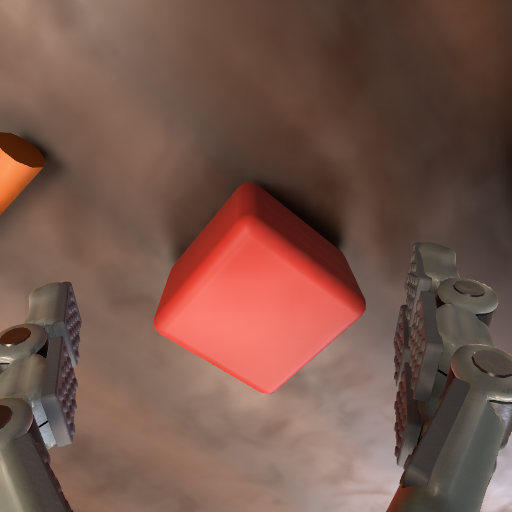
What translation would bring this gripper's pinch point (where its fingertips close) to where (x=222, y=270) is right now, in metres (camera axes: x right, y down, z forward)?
(-0.004, -0.012, -0.030)

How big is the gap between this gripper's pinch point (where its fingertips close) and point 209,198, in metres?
0.04

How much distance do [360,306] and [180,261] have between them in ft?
0.22

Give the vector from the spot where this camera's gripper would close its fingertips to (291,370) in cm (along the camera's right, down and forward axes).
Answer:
(1.8, 2.3, -1.1)

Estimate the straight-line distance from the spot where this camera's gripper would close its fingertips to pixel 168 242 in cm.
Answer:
3.7

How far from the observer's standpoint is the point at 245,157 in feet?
0.46

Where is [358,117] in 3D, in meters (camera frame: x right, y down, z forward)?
(0.035, -0.047, 0.134)

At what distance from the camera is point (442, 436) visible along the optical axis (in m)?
0.07

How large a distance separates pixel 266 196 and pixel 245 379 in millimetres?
63

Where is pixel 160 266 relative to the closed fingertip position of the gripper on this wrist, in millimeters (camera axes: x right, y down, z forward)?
(-33, -12, 14)

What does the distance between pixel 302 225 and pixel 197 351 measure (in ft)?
0.18

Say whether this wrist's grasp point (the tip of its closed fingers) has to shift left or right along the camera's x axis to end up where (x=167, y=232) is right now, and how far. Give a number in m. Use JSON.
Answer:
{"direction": "left", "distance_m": 0.029}

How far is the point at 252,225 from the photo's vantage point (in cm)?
11.0

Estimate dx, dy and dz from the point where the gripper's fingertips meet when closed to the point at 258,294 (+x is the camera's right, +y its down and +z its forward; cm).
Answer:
(0.6, -0.4, -2.6)

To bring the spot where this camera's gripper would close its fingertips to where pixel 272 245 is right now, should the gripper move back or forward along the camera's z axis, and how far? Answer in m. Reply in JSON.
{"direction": "back", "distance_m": 0.033}

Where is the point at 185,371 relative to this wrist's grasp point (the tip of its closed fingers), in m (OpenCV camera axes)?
(-0.028, 0.039, 0.041)

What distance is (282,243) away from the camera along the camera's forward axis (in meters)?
0.11

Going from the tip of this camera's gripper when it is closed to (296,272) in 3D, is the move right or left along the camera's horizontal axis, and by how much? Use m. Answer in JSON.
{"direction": "right", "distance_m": 0.017}

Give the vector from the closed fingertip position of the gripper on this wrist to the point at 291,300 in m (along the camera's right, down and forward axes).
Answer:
(0.016, -0.002, -0.025)

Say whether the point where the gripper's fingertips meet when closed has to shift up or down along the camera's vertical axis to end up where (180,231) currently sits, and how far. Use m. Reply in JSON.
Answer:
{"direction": "up", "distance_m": 0.025}
